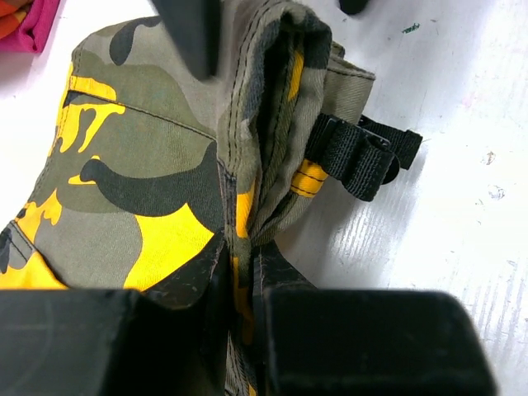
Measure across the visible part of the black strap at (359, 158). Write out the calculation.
True size ~ 2.2 cm
Endpoints: (351, 193), (366, 130)
Size in the image = sqrt((366 - 351)**2 + (193 - 130)**2) = 65 px
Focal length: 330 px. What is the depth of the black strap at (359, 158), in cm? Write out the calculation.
Depth = focal length * true size / size in the image = 330 * 2.2 / 65 = 11.2 cm
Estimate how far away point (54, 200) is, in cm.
19.6
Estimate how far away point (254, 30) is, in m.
0.092
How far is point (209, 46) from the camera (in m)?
0.082
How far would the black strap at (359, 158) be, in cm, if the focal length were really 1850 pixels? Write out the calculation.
Depth = focal length * true size / size in the image = 1850 * 2.2 / 65 = 62.6 cm
